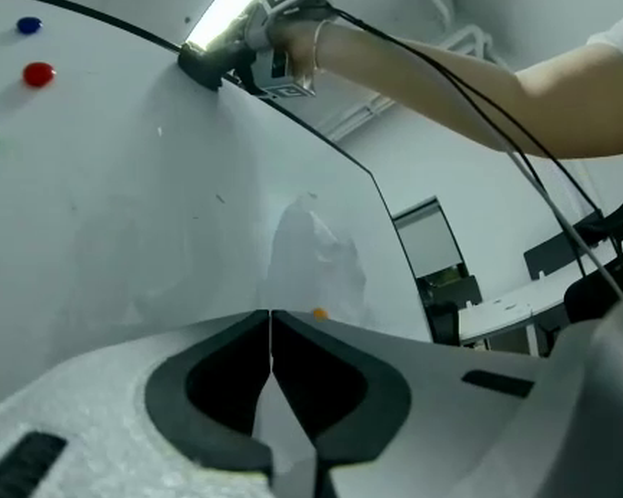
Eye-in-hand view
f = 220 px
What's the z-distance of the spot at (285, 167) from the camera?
32.6 centimeters
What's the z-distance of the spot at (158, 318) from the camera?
12.4 centimeters
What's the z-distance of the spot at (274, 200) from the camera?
27.1 centimeters
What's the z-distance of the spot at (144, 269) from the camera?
12.4 centimeters
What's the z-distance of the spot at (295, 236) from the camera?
26.9 centimeters
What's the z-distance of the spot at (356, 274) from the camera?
37.3 centimeters
